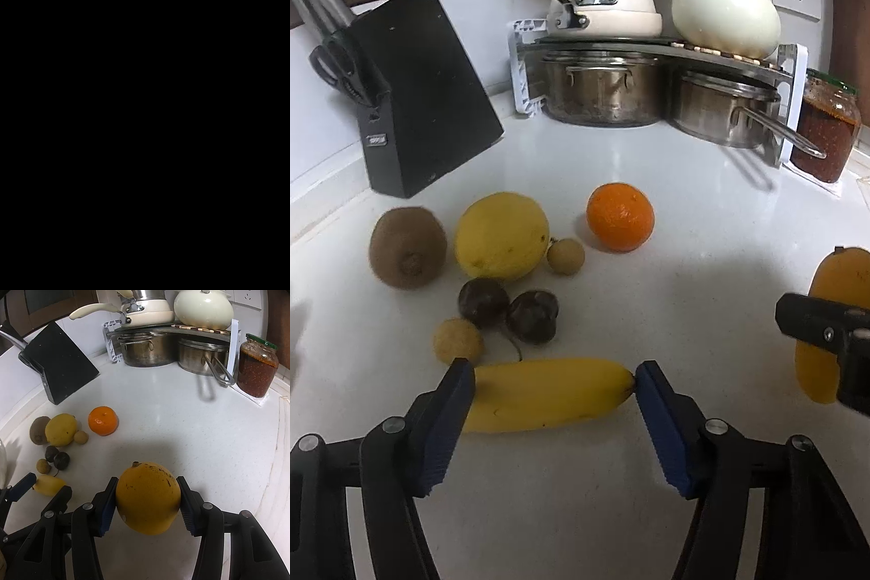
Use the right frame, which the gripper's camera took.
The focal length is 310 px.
the lemon near (502, 236) real width (cm):
5.6
proximity winner the small longan near (565, 256) vs the black knife block near (420, 92):
small longan
